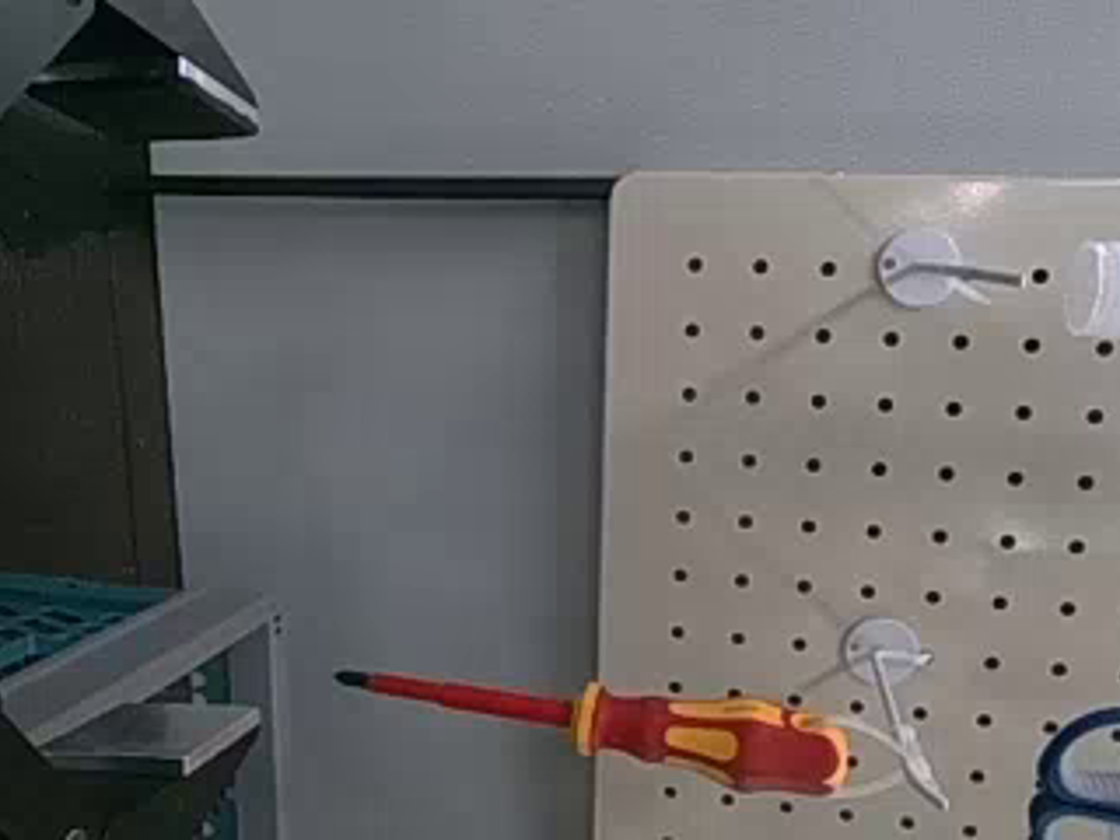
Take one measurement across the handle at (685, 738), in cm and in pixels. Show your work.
Physical size ≈ 9.7 cm
Edges: (574, 727), (846, 755)
Apparent size = sqrt((846 - 574)^2 + (755 - 727)^2) = 273 px
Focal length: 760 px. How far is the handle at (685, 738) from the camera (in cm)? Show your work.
Distance from the camera = focal length * physical size / apparent size = 760 * 9.7 / 273 = 27.0 cm
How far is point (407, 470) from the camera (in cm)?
40.6
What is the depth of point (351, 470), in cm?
41.1
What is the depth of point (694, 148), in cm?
35.1
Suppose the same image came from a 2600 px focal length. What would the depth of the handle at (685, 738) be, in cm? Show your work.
Distance from the camera = focal length * physical size / apparent size = 2600 * 9.7 / 273 = 92.4 cm
